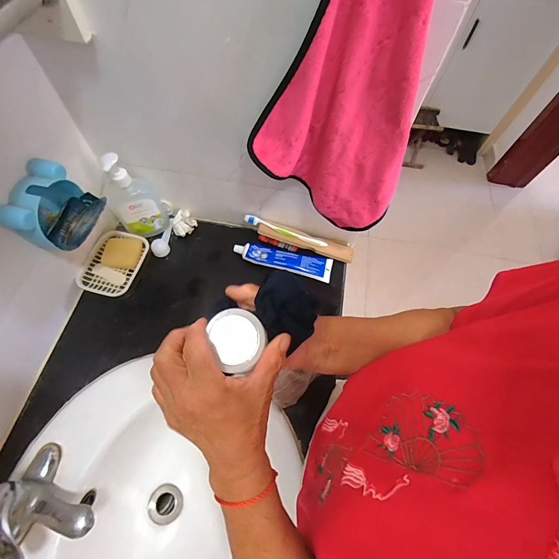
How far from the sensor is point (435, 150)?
2027 millimetres

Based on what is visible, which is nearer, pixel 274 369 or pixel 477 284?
pixel 274 369

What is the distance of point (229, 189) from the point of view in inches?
23.92

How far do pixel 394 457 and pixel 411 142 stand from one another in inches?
84.02

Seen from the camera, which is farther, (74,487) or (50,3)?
(74,487)

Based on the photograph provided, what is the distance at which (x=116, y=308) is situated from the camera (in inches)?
23.56

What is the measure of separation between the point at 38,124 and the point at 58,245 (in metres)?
0.200

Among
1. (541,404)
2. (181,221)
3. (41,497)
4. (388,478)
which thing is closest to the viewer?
(541,404)

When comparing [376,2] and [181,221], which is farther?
[181,221]

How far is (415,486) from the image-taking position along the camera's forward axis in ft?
0.678

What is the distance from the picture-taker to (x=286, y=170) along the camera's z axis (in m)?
0.470

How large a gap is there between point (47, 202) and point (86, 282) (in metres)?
0.167

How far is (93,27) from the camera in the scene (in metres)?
0.382

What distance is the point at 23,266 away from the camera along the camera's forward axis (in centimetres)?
49.5

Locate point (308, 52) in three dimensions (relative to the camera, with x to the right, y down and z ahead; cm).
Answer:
(3.2, -24.9, 33.5)

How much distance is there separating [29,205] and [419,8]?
51.8 centimetres

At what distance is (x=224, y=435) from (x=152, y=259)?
0.483m

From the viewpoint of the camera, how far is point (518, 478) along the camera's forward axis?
17.0 cm

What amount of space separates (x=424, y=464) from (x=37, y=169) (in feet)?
1.943

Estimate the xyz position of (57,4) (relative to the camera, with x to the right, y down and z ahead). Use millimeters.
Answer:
(-252, -313, 349)

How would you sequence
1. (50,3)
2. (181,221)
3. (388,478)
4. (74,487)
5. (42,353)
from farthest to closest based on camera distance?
(181,221) → (42,353) → (74,487) → (50,3) → (388,478)

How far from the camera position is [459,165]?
1969 millimetres

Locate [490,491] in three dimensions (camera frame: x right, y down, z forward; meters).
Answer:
(0.120, 0.121, 0.175)
